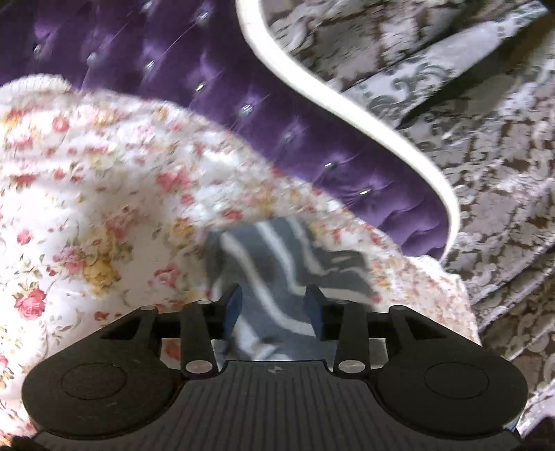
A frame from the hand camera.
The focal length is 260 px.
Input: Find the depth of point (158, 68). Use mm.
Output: ~320 millimeters
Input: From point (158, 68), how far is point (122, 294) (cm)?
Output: ~35.4 centimeters
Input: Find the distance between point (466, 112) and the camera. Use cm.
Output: ~35.1 centimeters
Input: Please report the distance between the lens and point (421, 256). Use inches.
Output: ~23.0 inches
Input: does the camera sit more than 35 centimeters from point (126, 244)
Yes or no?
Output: no
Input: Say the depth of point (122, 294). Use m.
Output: ~0.152 meters
